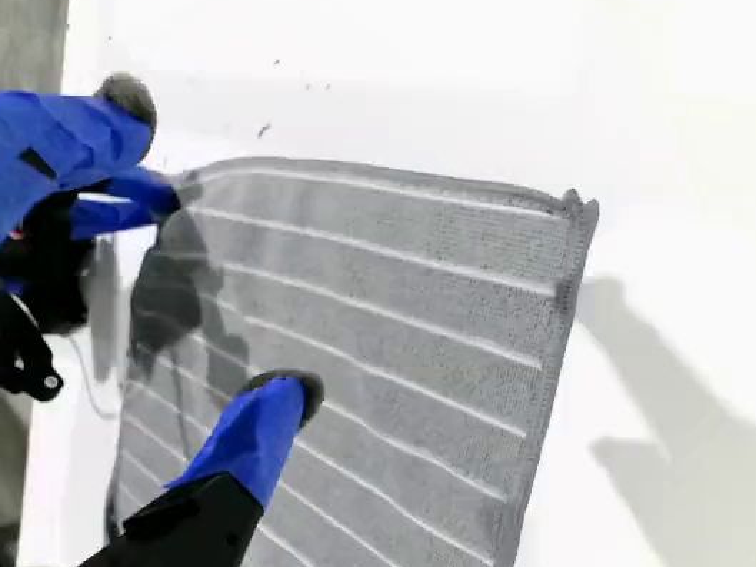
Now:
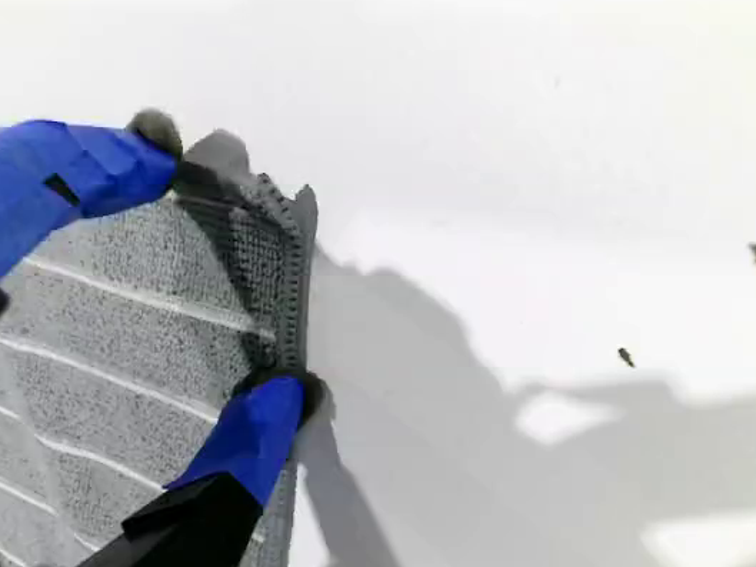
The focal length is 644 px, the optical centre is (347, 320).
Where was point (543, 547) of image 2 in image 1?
[755, 463]
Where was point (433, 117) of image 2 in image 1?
[701, 168]
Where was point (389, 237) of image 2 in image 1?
[658, 244]
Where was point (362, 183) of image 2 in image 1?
[642, 208]
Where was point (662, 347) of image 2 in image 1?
out of view
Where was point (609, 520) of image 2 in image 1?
out of view
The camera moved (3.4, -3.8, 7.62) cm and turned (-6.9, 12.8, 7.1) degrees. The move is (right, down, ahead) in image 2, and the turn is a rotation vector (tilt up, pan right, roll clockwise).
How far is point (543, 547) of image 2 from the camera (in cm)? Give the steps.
In image 1: (755, 463)
Lens distortion: small
With the camera's turn undone = (755, 463) rotated by (6.9, -12.8, -7.1) degrees = (580, 336)
Shift in y = 336 - 547 = -211 px
Pixels from centre = 336 - 320 = 16 px
Depth = (focal length * move down - pixels from centre * move ahead) / shift = (644 * (-3.8) - 16 * 7.62) / (-211) = (-2447.2 - 121.92) / (-211) = -2569.12 / (-211) = 12.2 cm
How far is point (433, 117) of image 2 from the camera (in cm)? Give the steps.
In image 1: (701, 168)
Lens distortion: small
With the camera's turn undone = (701, 168) rotated by (6.9, -12.8, -7.1) degrees = (517, 68)
Shift in x = 517 - 433 = 84 px
Pixels from centre = 517 - 347 = 170 px
Depth = (focal length * move right - pixels from centre * move ahead) / shift = (644 * 3.4 - 170 * 7.62) / 84 = (2189.6 - 1295.4) / 84 = 894.2 / 84 = 10.6 cm
